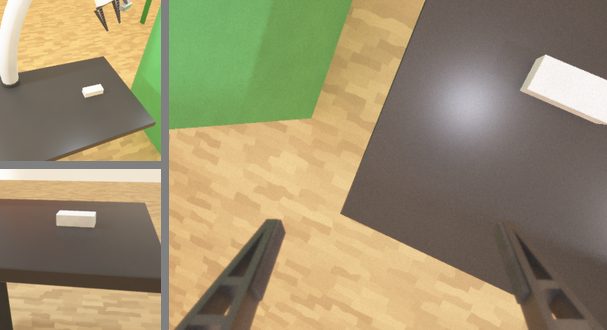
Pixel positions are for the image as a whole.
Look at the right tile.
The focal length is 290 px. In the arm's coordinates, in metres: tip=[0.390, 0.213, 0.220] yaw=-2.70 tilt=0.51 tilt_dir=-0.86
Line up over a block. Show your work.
Block: pixel (571, 89)
Spot straight below the gripper: (419, 143)
Gap right in the image ~ 0.161 m
Gap up in the image ~ 0.063 m
Image right, in the arm's axes = (cos(yaw), sin(yaw)) = (cos(-2.70), sin(-2.70)) = (-0.904, -0.427)
Image up, in the arm's axes = (-sin(yaw), cos(yaw)) = (0.427, -0.904)
Move = gap right * image right + gap up * image up = 0.161 * (-0.904, -0.427) + 0.063 * (0.427, -0.904) = (-0.119, -0.126) m
Target = tip + move = (0.390, 0.213) + (-0.119, -0.126) = (0.271, 0.087) m
Length of the move = sqrt((-0.119)**2 + (-0.126)**2) = 0.173 m
Lined up before moving (within 0.02 m)? 0.173 >= 0.02, so no
